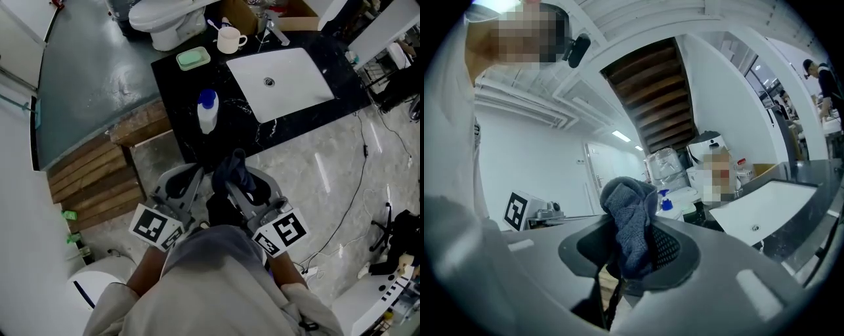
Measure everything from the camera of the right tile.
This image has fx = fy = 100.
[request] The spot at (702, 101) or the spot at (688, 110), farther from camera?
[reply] spot at (688, 110)
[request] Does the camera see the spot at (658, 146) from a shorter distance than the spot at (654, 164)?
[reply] No.
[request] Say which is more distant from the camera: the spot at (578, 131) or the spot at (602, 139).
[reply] spot at (602, 139)
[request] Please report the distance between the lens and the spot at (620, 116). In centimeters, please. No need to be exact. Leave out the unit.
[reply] 240
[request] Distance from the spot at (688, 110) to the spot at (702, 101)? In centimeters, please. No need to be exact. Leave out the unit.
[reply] 46
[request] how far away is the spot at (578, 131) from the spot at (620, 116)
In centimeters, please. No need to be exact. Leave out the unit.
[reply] 114
